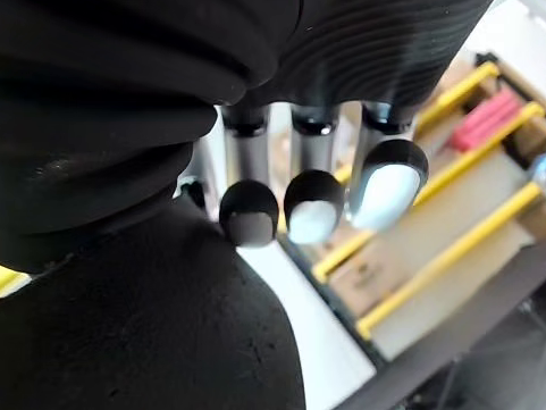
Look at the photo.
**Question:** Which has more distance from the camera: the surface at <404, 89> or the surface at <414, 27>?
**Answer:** The surface at <404, 89>.

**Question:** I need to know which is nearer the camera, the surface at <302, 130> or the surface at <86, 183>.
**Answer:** The surface at <86, 183>.

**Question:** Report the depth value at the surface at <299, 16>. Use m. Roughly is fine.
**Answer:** 0.06 m.

